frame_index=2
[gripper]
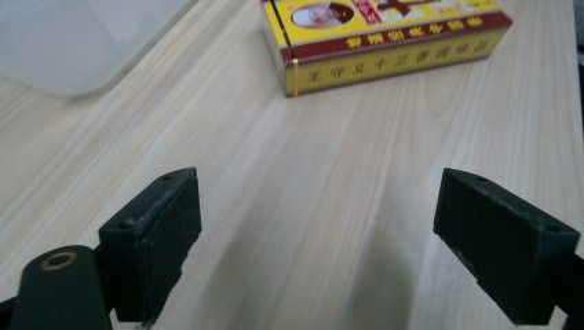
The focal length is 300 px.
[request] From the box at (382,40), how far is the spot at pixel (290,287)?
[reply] Roughly 11.6cm.
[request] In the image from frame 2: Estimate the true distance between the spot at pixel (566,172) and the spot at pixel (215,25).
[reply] My estimate is 19.9cm.
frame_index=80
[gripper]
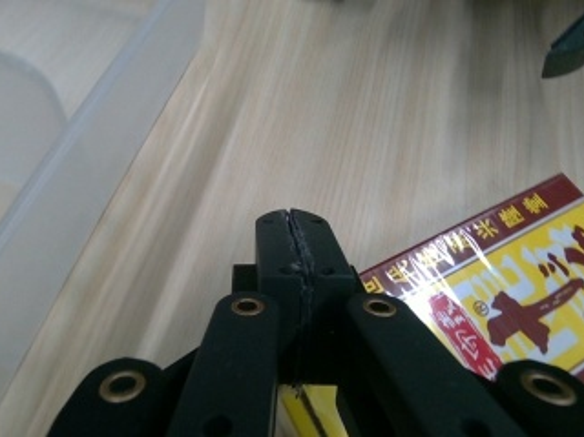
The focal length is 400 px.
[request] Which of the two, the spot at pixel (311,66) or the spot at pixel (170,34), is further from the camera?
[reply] The spot at pixel (311,66) lies farther out.
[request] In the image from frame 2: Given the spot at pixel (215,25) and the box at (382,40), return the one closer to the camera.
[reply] It looks like the box at (382,40) is nearer.
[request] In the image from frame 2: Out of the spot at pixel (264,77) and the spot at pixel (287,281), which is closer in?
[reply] The spot at pixel (287,281) sits closer.
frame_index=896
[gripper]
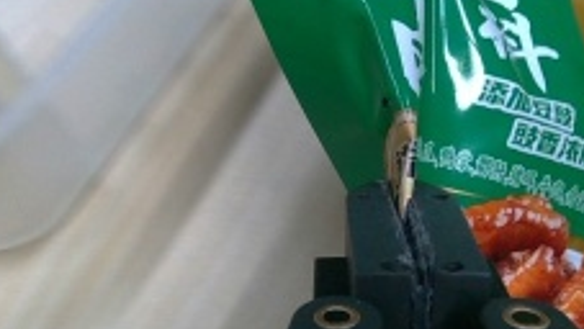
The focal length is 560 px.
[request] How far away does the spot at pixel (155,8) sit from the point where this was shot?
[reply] Depth: 15.1cm.
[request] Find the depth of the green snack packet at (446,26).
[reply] I'd estimate 11.3cm.
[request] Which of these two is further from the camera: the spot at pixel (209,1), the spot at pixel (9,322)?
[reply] The spot at pixel (209,1) is more distant.
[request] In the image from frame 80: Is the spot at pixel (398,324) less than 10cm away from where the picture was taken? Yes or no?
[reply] yes
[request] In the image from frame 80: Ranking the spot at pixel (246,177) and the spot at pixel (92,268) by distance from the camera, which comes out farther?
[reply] My answer is the spot at pixel (246,177).
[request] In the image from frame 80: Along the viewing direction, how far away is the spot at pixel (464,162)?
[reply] Around 17.0cm.
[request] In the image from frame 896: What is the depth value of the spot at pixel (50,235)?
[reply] Close to 15.9cm.
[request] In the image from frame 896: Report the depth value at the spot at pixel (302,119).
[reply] That's 17.6cm.
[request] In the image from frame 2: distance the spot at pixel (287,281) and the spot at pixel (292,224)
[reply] About 2.2cm, straight-line.
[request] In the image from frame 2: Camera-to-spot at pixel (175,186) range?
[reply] It's 8.1cm away.
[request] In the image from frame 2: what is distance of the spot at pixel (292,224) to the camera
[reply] It's 12.1cm away.
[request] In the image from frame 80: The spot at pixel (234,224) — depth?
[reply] Roughly 13.8cm from the viewpoint.
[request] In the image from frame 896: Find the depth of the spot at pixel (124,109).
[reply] About 16.1cm.
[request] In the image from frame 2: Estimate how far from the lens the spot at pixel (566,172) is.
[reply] The spot at pixel (566,172) sits about 13.2cm away.
